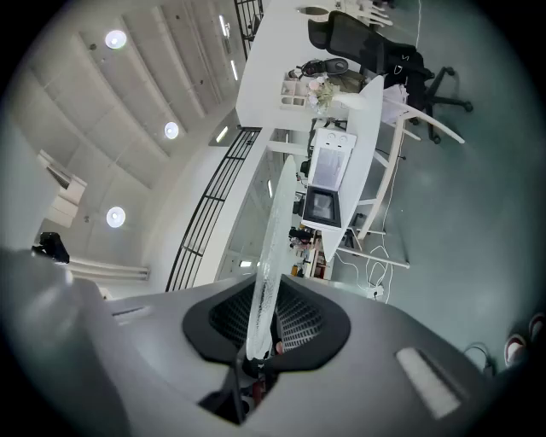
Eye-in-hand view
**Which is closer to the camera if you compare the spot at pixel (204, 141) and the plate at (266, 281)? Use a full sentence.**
Comparing how far the spot at pixel (204, 141) and the plate at (266, 281) are from the camera, the nearer is the plate at (266, 281).

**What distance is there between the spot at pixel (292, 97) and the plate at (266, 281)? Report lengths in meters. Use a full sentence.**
The actual distance between the spot at pixel (292, 97) and the plate at (266, 281) is close to 3.66 m.

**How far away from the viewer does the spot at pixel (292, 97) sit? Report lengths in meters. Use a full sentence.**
The depth of the spot at pixel (292, 97) is 2.39 m.

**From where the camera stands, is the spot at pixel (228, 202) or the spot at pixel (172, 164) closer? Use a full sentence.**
Measured from the camera, the closer of the spot at pixel (228, 202) and the spot at pixel (172, 164) is the spot at pixel (228, 202).

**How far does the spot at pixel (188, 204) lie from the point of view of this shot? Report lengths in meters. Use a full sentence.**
The distance from the camera to the spot at pixel (188, 204) comes out to 3.28 m.

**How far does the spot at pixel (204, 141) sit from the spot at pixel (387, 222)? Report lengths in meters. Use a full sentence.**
The real-world distance between the spot at pixel (387, 222) and the spot at pixel (204, 141) is approximately 5.36 m.

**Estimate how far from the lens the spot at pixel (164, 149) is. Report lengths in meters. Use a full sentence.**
The spot at pixel (164, 149) is at a depth of 3.25 m.

